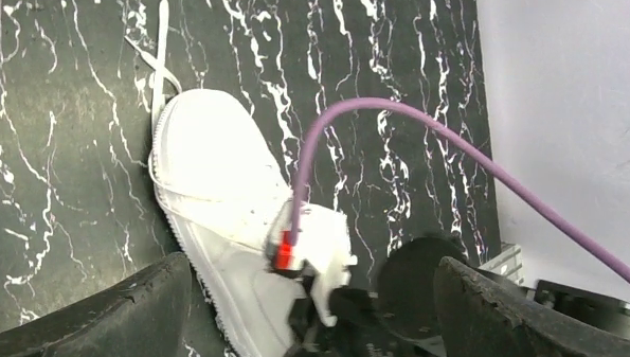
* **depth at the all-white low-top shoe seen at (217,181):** 41.0 centimetres
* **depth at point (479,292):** 11.0 centimetres
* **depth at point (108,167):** 39.5 centimetres
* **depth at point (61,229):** 37.3 centimetres
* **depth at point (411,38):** 63.1 centimetres
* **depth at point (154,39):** 42.0 centimetres
